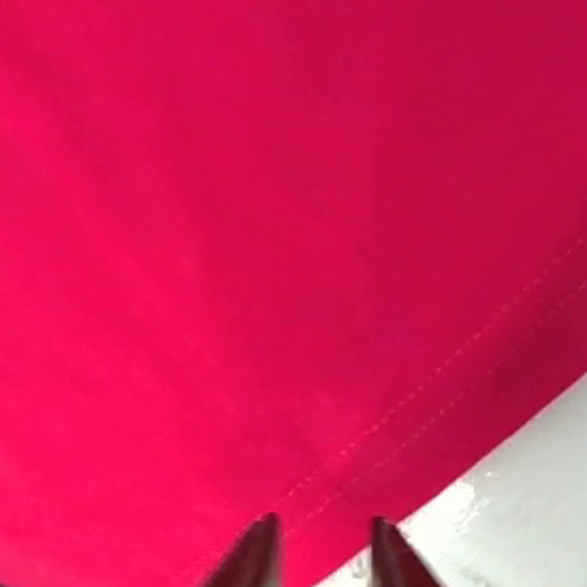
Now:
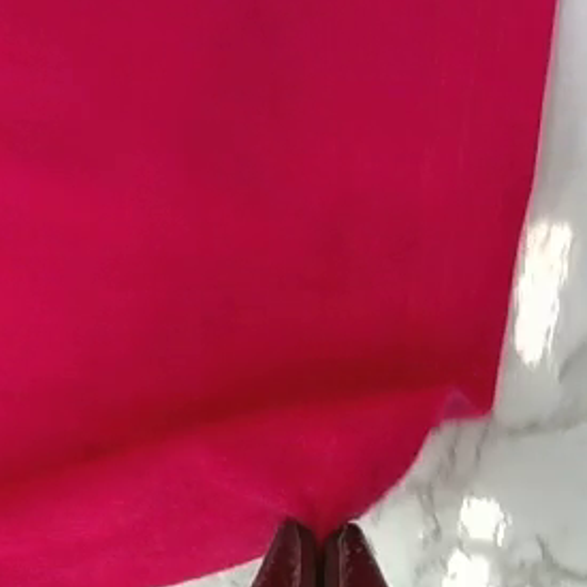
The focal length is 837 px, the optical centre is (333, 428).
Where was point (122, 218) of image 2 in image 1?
out of view
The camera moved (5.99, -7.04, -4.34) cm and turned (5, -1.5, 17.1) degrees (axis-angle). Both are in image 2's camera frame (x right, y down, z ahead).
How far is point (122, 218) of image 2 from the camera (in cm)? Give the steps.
Same point in image 1: out of view, so can't triangulate
Estimated depth ≈ 16.3 cm
